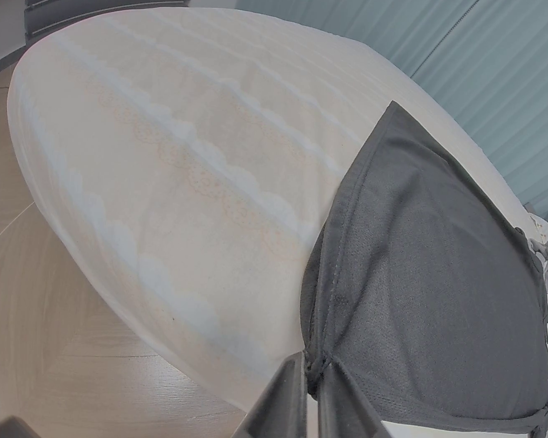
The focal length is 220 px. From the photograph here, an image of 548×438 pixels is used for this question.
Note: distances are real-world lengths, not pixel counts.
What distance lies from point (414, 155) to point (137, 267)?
1.037 ft

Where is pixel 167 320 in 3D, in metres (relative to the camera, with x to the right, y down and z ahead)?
(-0.056, 0.050, 0.099)

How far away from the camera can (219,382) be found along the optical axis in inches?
4.05

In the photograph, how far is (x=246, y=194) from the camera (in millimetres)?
133

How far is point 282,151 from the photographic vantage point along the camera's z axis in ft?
0.546

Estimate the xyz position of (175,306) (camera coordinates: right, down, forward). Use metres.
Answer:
(-0.049, 0.040, 0.096)

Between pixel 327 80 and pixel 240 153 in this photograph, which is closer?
pixel 240 153

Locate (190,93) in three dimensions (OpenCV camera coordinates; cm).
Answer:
(-7.2, -10.5, 16.8)

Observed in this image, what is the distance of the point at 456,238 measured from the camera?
189 mm

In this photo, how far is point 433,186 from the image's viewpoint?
227 millimetres

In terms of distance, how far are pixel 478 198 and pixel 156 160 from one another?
0.479 meters

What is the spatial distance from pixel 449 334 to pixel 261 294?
0.152m

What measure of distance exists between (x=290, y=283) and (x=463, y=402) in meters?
0.168

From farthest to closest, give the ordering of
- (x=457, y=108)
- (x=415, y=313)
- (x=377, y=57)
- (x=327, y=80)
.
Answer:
(x=457, y=108) > (x=377, y=57) > (x=327, y=80) > (x=415, y=313)

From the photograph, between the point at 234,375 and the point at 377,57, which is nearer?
the point at 234,375

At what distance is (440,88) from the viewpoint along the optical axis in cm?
105.0

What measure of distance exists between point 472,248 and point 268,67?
342mm

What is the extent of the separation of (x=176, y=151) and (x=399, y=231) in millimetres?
174

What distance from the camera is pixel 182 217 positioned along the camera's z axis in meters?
0.113

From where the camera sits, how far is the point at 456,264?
6.53 inches

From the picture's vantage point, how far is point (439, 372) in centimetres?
9.8

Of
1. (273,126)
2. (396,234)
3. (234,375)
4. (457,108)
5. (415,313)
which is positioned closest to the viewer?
(234,375)

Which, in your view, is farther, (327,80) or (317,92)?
(327,80)
